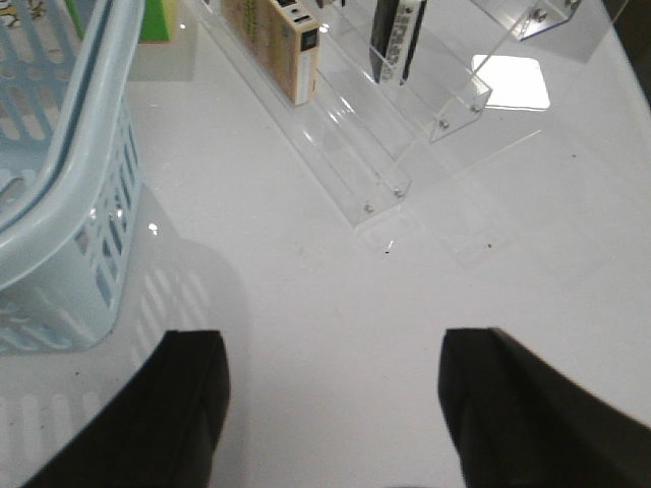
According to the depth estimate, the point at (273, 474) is 12.6 inches from the camera.
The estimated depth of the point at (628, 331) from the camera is 15.4 inches.
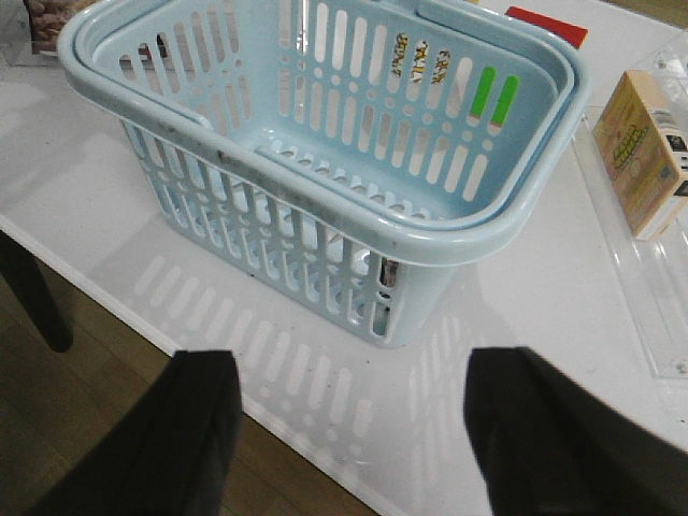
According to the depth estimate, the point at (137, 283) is 17.6 inches from the camera.
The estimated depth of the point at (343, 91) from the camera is 19.2 inches.
